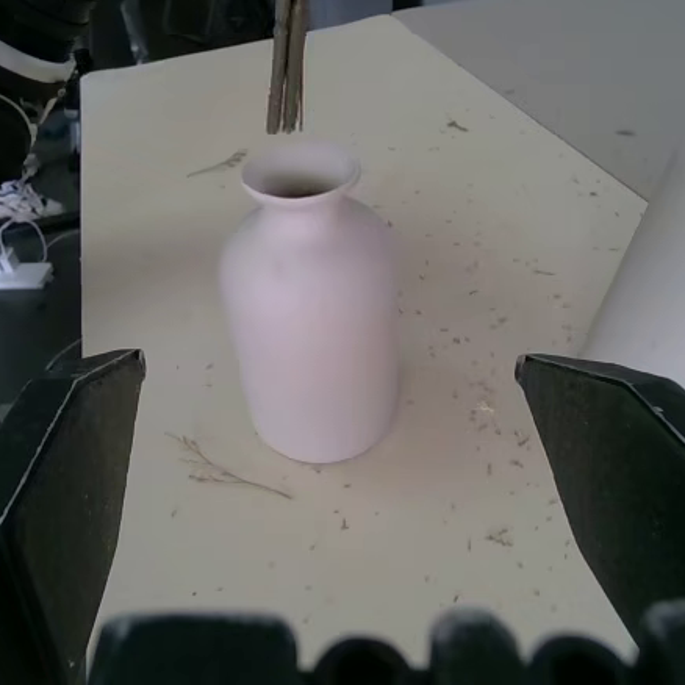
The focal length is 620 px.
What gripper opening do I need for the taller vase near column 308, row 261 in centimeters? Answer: Roughly 6.9 cm.
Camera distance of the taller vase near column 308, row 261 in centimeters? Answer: Roughly 23.0 cm.
